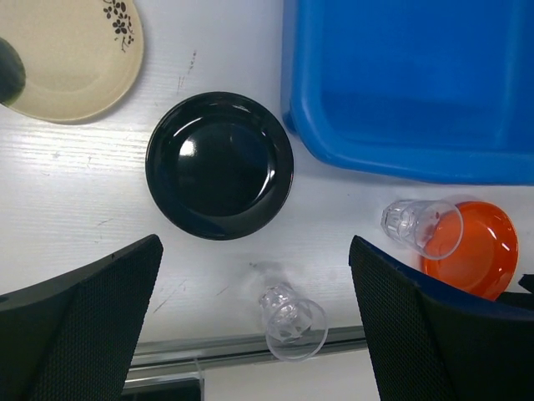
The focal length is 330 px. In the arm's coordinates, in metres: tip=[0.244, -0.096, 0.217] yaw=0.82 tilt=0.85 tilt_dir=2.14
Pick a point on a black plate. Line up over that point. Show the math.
Black plate: pixel (219, 154)
Going straight down, the gripper lands at: (209, 205)
Gap right in the picture ~ 0.011 m
Gap up in the picture ~ 0.053 m
Picture right, in the arm's axes = (cos(yaw), sin(yaw)) = (cos(0.82), sin(0.82)) = (0.682, 0.731)
Picture up, in the arm's axes = (-sin(yaw), cos(yaw)) = (-0.731, 0.682)
Move = gap right * picture right + gap up * picture up = 0.011 * (0.682, 0.731) + 0.053 * (-0.731, 0.682) = (-0.031, 0.044) m
New position = tip + move = (0.244, -0.096) + (-0.031, 0.044) = (0.213, -0.052) m
Distance to move = sqrt((-0.031)**2 + 0.044**2) = 0.054 m
Lined up before the move (within 0.02 m)? 0.054 >= 0.02, so no
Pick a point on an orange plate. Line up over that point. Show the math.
Orange plate: pixel (481, 266)
Going straight down, the gripper lands at: (209, 205)
Gap right in the picture ~ 0.369 m
Gap up in the picture ~ -0.089 m
Picture right, in the arm's axes = (cos(yaw), sin(yaw)) = (cos(0.82), sin(0.82)) = (0.682, 0.731)
Picture up, in the arm's axes = (-sin(yaw), cos(yaw)) = (-0.731, 0.682)
Move = gap right * picture right + gap up * picture up = 0.369 * (0.682, 0.731) + (-0.089) * (-0.731, 0.682) = (0.317, 0.209) m
New position = tip + move = (0.244, -0.096) + (0.317, 0.209) = (0.561, 0.113) m
Distance to move = sqrt(0.317**2 + 0.209**2) = 0.380 m
Lined up before the move (within 0.02 m)? 0.380 >= 0.02, so no
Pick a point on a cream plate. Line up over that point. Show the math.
Cream plate: pixel (71, 53)
Going straight down, the gripper lands at: (209, 205)
Gap right in the picture ~ -0.127 m
Gap up in the picture ~ 0.142 m
Picture right, in the arm's axes = (cos(yaw), sin(yaw)) = (cos(0.82), sin(0.82)) = (0.682, 0.731)
Picture up, in the arm's axes = (-sin(yaw), cos(yaw)) = (-0.731, 0.682)
Move = gap right * picture right + gap up * picture up = -0.127 * (0.682, 0.731) + 0.142 * (-0.731, 0.682) = (-0.190, 0.004) m
New position = tip + move = (0.244, -0.096) + (-0.190, 0.004) = (0.054, -0.092) m
Distance to move = sqrt((-0.190)**2 + 0.004**2) = 0.190 m
Lined up before the move (within 0.02 m)? 0.190 >= 0.02, so no
